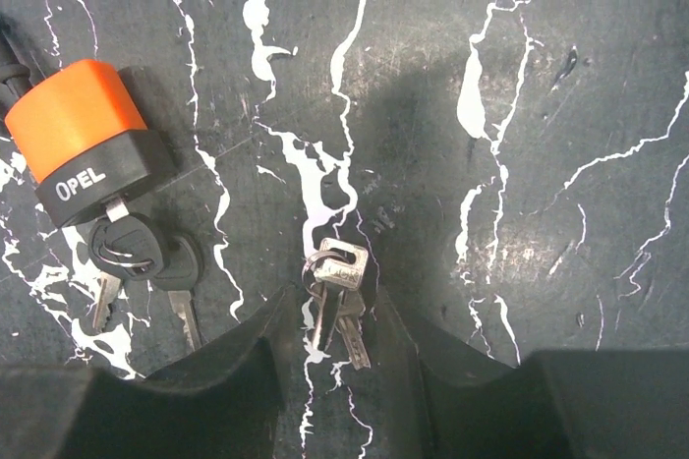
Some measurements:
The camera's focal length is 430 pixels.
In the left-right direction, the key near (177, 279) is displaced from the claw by 0.055 m left.
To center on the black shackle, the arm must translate left.
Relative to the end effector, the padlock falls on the left.
